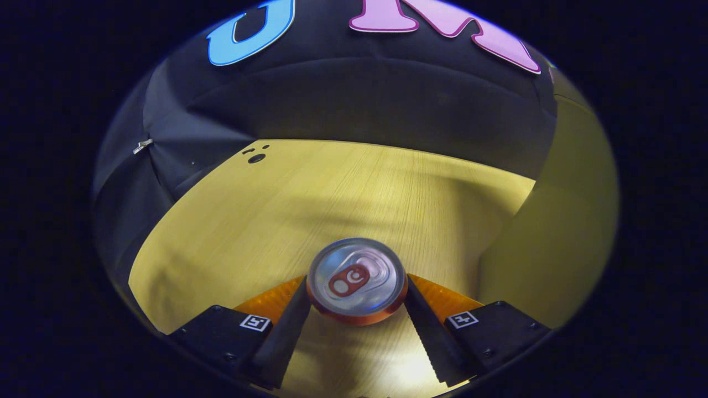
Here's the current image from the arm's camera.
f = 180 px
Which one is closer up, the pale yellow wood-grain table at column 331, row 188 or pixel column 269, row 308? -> That would be pixel column 269, row 308.
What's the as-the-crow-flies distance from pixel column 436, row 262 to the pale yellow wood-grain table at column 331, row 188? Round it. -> My estimate is 22 centimeters.
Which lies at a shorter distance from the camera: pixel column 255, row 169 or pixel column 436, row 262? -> The closer one is pixel column 436, row 262.
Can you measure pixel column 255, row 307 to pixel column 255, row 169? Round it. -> Somewhere around 40 centimeters.
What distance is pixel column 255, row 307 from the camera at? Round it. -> Around 8 centimeters.
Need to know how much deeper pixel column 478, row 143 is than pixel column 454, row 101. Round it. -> It's 7 centimeters deeper.
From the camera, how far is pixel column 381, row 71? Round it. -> Looks like 24 centimeters.
